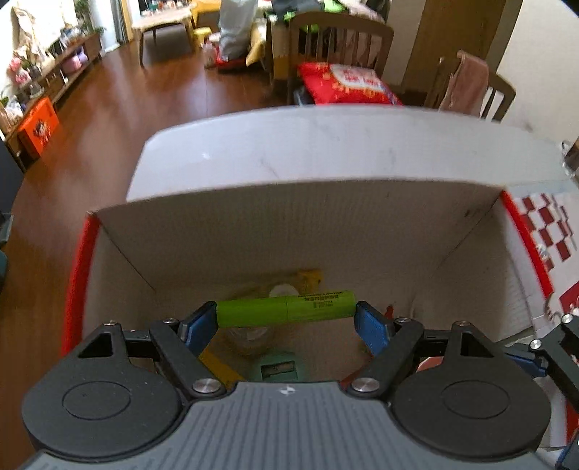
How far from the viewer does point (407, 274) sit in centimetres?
22.5

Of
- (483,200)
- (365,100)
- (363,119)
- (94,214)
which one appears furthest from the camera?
(365,100)

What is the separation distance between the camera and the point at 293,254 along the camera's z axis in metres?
0.19

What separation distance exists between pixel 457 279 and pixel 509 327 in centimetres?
7.6

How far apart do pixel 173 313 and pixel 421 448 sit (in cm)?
19.8

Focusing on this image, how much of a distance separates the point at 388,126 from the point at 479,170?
0.515 feet

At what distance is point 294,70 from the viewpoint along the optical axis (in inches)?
37.26

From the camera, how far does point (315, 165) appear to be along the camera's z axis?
0.29m

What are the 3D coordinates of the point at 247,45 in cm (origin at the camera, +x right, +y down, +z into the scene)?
(-30.7, -155.4, 171.5)

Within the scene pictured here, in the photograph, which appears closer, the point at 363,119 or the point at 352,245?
the point at 352,245

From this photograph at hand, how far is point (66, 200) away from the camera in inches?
45.40

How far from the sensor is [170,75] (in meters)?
1.91

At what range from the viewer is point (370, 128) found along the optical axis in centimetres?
34.3

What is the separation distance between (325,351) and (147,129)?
5.862 ft

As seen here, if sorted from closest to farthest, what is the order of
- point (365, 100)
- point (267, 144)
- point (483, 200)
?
point (483, 200), point (267, 144), point (365, 100)

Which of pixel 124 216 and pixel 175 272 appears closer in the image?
pixel 124 216

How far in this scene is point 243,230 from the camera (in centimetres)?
16.0

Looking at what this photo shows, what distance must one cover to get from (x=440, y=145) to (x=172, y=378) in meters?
0.42

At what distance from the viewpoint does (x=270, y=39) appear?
1310mm

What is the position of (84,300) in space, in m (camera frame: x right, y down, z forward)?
(-0.098, 0.028, 0.103)

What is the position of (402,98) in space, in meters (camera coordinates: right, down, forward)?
(0.972, -1.199, 1.884)

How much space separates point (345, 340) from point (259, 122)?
0.931 feet

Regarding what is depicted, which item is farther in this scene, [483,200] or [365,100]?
[365,100]
